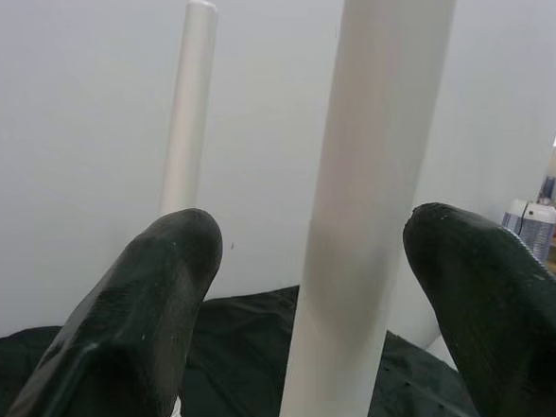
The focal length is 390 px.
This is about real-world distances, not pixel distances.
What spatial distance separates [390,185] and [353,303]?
0.108ft

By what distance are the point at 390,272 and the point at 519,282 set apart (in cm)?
4.5

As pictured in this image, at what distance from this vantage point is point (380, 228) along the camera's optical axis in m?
0.101

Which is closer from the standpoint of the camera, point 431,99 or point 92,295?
point 92,295

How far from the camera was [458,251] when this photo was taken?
75 mm

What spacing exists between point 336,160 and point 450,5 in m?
0.047

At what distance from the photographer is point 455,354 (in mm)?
78

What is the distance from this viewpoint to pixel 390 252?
103mm

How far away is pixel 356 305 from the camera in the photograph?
104 millimetres

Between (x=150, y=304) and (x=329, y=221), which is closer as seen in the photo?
(x=150, y=304)

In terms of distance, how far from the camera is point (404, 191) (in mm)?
102

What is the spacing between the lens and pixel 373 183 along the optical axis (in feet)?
0.325

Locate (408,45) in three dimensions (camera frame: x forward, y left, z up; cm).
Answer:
(9.2, -3.2, 3.9)

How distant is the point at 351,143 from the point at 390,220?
0.023m

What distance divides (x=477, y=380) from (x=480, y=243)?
0.025 meters

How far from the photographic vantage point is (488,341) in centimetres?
6.6

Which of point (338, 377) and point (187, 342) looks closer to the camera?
point (187, 342)

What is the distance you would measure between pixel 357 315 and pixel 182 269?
0.054 m

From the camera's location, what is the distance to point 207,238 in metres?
0.089

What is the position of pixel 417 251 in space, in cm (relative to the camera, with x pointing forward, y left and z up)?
(9.0, -3.3, -1.0)

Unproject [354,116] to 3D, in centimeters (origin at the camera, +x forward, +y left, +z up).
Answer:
(9.8, -1.9, 2.3)
